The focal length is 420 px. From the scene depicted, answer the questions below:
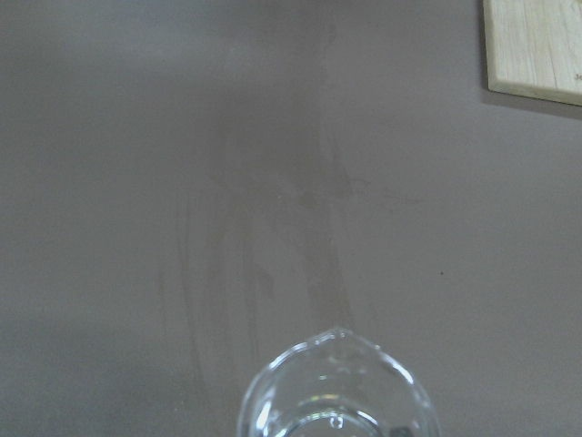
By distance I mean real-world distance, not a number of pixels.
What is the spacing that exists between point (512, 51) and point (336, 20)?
19.8 cm

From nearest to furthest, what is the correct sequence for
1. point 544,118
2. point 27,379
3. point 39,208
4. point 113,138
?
point 27,379, point 39,208, point 113,138, point 544,118

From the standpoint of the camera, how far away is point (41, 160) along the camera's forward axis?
0.386m

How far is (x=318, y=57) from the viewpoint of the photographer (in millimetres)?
466

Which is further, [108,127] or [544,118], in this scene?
[544,118]

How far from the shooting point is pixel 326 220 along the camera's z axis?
0.368 metres

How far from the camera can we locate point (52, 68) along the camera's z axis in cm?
44.1

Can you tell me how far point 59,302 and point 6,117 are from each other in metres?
0.207

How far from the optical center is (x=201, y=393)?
29.7 centimetres

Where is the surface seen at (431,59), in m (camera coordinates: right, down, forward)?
(0.156, -0.176, 0.471)

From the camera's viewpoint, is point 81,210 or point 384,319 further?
point 81,210

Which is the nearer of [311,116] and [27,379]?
[27,379]

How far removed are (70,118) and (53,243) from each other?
5.32 inches

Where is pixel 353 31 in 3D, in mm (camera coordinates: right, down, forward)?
(71, -216, 489)

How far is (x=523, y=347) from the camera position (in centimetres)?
32.2

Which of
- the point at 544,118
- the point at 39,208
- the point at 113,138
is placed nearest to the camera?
the point at 39,208

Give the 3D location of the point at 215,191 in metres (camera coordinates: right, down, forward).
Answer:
(-0.069, -0.023, 0.378)

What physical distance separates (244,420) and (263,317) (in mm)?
73

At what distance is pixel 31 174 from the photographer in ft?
1.239

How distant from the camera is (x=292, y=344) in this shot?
31.6cm

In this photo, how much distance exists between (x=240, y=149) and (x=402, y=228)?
0.167m

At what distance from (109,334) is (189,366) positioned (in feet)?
0.216

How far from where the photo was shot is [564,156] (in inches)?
16.23
